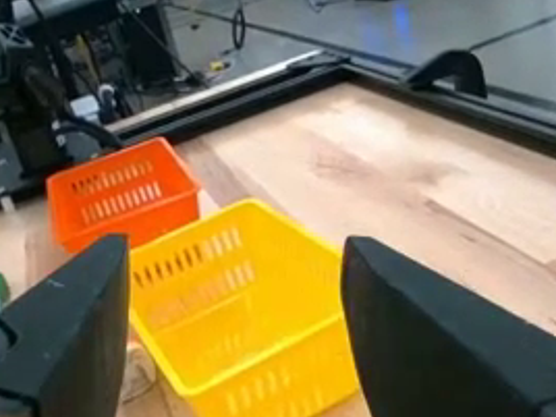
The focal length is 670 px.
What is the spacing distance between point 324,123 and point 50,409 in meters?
0.662

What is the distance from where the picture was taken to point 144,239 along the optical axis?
0.487m

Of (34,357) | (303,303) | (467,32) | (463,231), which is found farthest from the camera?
(467,32)

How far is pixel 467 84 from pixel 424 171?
0.593 feet

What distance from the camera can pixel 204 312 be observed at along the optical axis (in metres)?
0.440

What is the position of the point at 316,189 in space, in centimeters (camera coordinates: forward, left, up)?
(57.4, -3.0, 1.6)

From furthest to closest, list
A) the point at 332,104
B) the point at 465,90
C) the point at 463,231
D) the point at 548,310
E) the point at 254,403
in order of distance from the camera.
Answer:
the point at 332,104
the point at 465,90
the point at 463,231
the point at 548,310
the point at 254,403

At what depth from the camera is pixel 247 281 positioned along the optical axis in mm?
453

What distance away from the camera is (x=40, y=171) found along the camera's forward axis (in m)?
0.721

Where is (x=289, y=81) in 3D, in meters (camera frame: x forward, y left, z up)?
(0.818, -0.012, 0.153)

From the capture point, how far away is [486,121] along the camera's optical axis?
596mm

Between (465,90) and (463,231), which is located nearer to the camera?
(463,231)

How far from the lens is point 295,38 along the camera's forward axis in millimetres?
4281

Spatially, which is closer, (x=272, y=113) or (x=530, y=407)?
(x=530, y=407)

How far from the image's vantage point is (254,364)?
304 mm

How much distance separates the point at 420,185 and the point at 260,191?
0.136 m

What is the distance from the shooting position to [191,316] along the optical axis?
1.434ft

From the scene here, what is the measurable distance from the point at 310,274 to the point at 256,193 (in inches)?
8.06

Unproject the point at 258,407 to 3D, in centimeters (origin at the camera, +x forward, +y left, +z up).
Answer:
(31.9, 1.0, -9.0)

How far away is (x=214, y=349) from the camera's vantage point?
0.413 meters

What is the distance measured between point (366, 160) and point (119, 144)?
291 mm

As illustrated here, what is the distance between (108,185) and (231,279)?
217 mm

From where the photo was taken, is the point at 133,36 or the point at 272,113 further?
the point at 133,36
